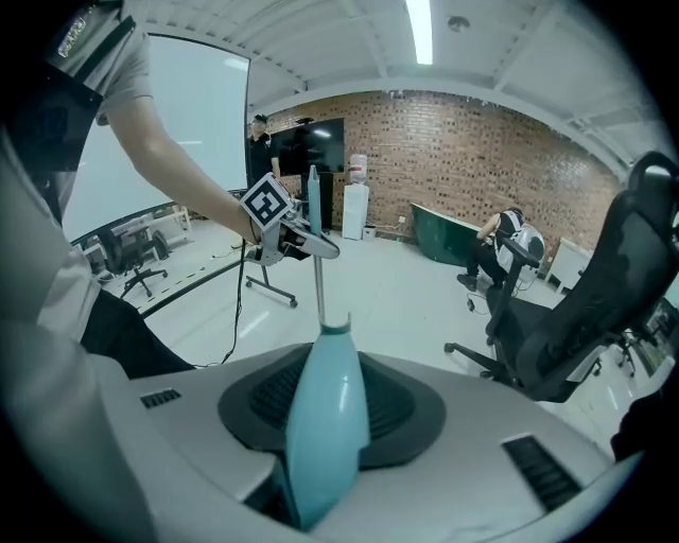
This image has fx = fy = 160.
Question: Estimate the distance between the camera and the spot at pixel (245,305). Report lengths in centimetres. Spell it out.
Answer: One hundred fifteen centimetres.

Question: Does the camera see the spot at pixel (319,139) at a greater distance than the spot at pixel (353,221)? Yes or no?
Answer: No.

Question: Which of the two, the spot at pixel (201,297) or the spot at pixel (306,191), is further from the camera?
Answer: The spot at pixel (306,191).

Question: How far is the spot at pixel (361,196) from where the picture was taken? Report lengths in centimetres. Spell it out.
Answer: Two hundred twenty centimetres.

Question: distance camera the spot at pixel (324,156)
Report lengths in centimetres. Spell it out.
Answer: One hundred eighty-three centimetres.

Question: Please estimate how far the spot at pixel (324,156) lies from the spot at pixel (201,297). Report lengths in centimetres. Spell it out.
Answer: Two hundred thirteen centimetres.

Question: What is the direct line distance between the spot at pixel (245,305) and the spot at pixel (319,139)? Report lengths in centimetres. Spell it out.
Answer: Two hundred thirteen centimetres.

